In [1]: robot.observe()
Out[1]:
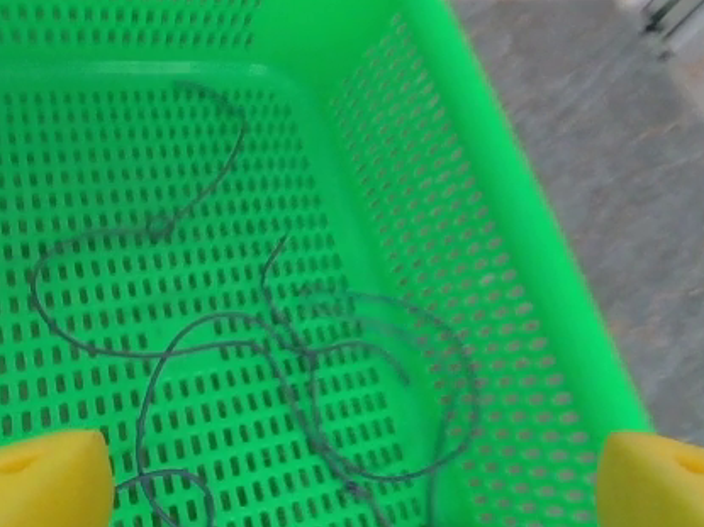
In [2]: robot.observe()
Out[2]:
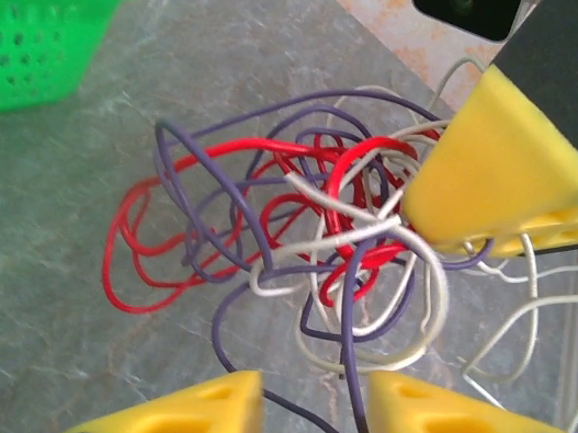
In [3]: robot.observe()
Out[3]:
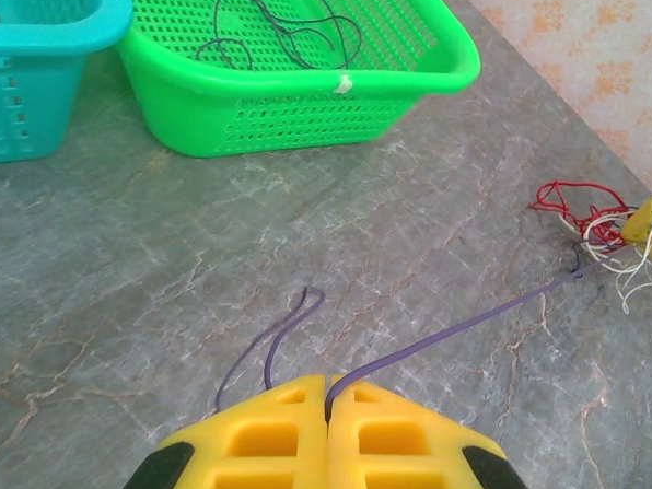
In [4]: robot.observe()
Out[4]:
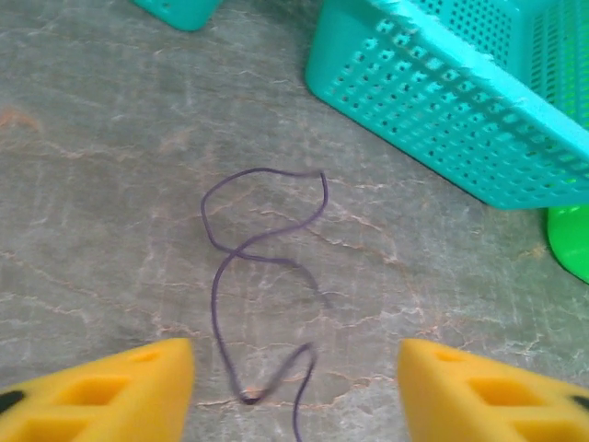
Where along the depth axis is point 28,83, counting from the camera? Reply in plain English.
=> From where the picture was taken, point 28,83 is about 18.4 cm away.
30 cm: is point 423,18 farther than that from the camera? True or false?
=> false
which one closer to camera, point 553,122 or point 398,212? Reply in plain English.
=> Measured from the camera, the closer of point 553,122 and point 398,212 is point 553,122.
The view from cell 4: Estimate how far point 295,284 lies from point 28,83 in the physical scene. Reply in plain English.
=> Going straight from point 28,83 to point 295,284 covers 17.6 cm.
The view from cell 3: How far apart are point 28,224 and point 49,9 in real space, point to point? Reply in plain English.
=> The direct distance between point 28,224 and point 49,9 works out to 12.1 cm.
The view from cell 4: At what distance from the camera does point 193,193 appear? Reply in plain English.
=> Relative to the camera, point 193,193 sits at a depth of 20.1 cm.
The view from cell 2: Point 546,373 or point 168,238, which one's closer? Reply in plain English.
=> Out of point 168,238 and point 546,373, closest to the camera is point 168,238.
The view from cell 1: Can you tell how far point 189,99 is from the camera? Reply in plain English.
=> The distance from the camera to point 189,99 comes out to 34.3 cm.
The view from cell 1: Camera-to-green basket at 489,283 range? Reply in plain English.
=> The camera sees the green basket at 489,283 at a depth of 27.8 cm.
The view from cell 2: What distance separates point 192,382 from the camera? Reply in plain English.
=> The camera is separated from point 192,382 by 18.0 cm.
